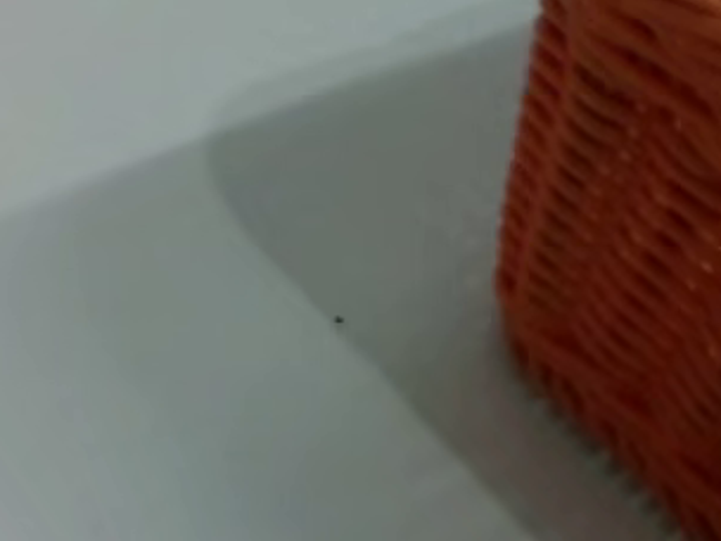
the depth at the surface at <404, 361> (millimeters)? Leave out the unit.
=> 281
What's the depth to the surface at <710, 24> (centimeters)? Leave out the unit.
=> 21.2
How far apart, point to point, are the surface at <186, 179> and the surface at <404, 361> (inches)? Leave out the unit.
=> 2.3
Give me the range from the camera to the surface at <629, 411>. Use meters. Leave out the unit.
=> 0.265
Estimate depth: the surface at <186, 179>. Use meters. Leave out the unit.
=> 0.293
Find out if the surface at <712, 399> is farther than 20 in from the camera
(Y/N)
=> N
